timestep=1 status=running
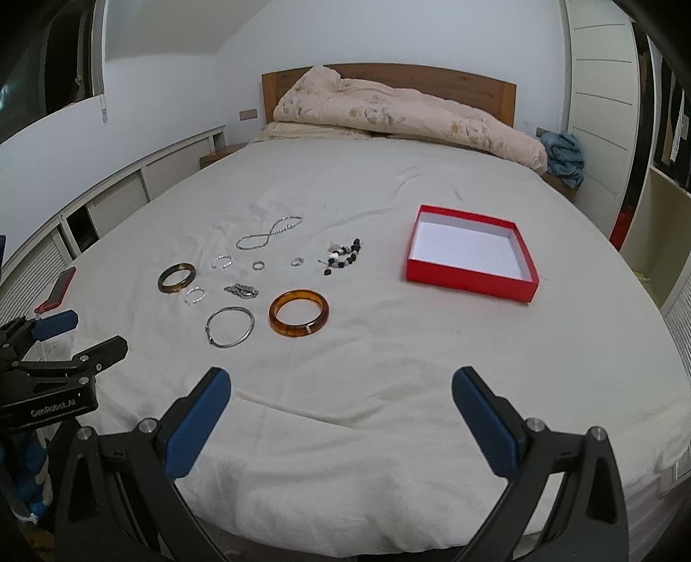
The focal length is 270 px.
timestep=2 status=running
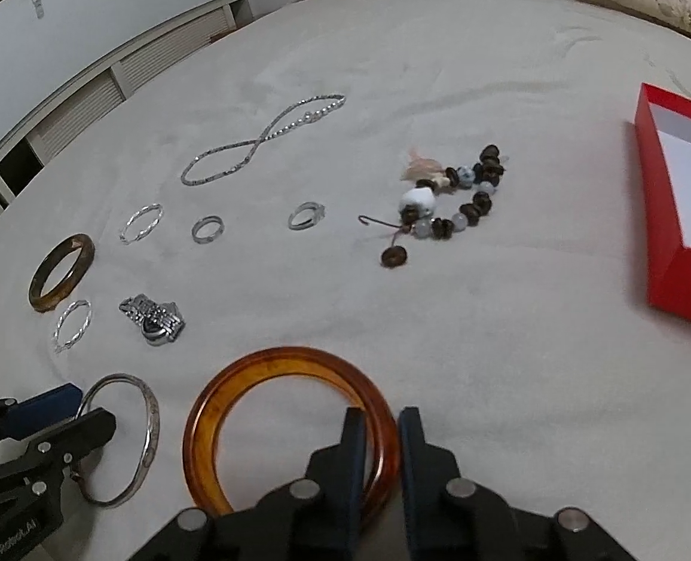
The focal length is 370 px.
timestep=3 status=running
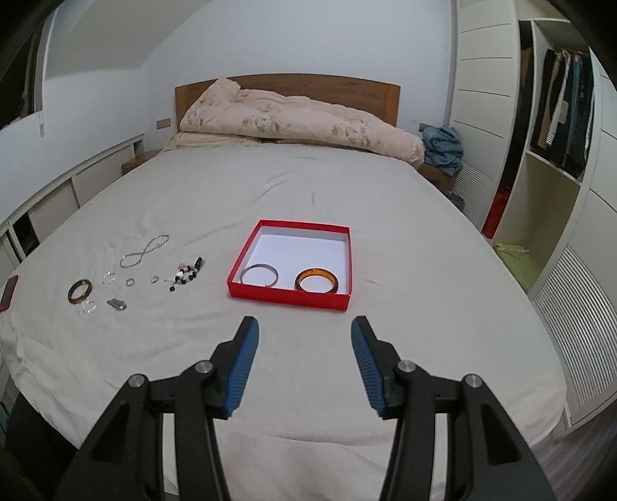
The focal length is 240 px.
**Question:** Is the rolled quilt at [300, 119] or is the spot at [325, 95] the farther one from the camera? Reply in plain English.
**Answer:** The spot at [325, 95] is the more distant one.

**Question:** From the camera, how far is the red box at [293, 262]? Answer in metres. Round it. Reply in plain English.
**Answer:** 0.48 meters, roughly.

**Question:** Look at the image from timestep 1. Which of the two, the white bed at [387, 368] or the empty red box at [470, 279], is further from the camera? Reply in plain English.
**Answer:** The empty red box is further.

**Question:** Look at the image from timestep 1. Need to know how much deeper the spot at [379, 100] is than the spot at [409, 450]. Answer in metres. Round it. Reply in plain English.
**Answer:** The spot at [379, 100] is farther by 1.08 meters.

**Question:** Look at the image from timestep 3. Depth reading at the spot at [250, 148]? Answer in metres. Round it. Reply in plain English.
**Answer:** The spot at [250, 148] sits about 1.30 meters away.

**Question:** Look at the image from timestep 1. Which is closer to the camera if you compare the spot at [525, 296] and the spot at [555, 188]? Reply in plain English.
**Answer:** The spot at [525, 296] is nearer the lens.

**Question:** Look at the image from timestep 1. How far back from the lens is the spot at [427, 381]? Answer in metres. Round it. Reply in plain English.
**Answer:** Depth: 0.26 meters.

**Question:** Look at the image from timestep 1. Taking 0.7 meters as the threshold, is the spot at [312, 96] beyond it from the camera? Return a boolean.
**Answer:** true

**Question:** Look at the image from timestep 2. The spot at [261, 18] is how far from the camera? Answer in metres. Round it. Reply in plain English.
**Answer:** 1.00 meters, roughly.

